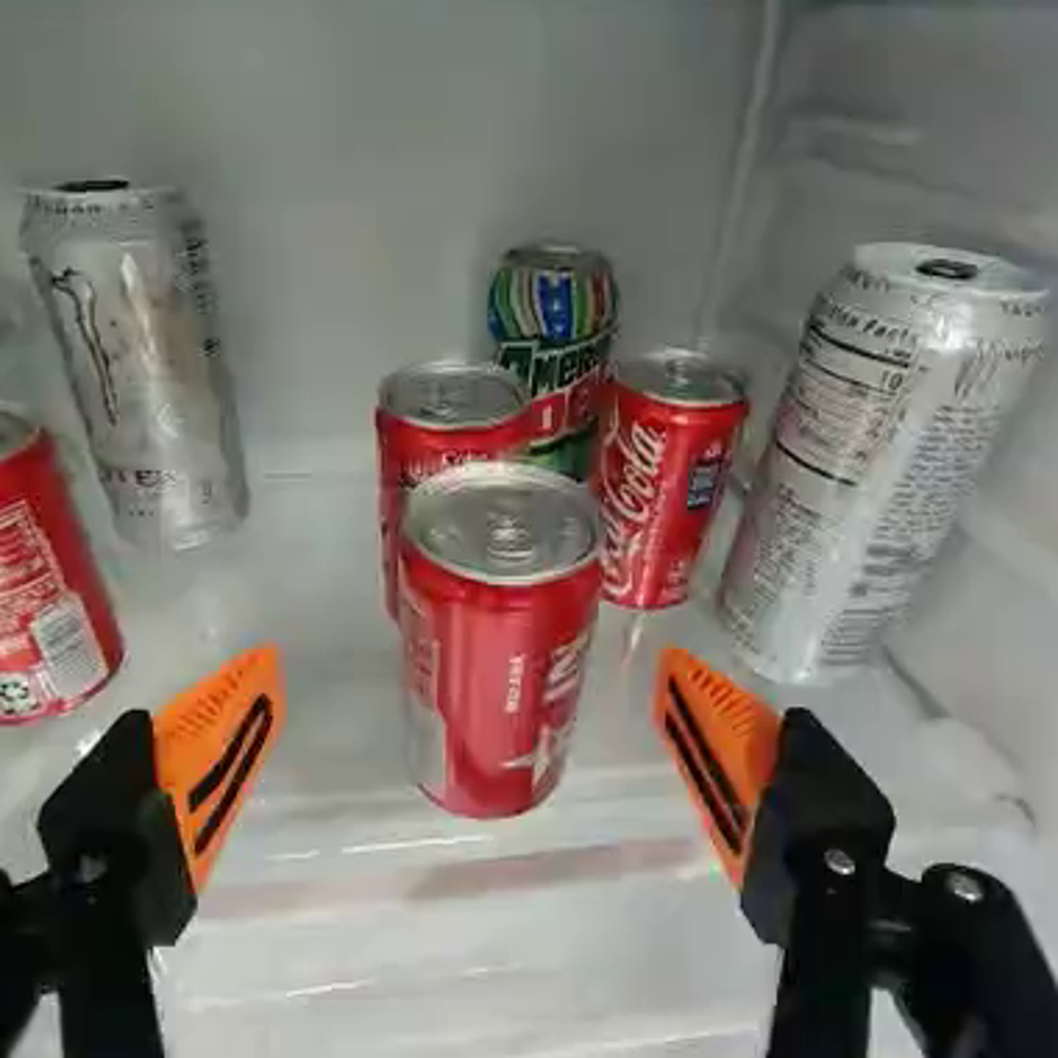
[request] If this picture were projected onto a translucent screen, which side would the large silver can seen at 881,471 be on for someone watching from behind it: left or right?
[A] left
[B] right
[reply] A
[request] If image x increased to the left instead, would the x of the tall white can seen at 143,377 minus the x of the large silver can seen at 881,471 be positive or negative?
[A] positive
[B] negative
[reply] A
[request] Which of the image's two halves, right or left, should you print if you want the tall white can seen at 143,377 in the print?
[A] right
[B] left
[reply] B
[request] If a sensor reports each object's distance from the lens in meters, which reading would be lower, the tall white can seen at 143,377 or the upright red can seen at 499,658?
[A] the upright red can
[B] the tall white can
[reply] A
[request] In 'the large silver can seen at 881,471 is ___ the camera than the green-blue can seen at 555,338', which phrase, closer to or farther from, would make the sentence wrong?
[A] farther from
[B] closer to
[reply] A
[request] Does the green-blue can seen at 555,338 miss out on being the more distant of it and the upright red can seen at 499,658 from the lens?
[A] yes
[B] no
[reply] B
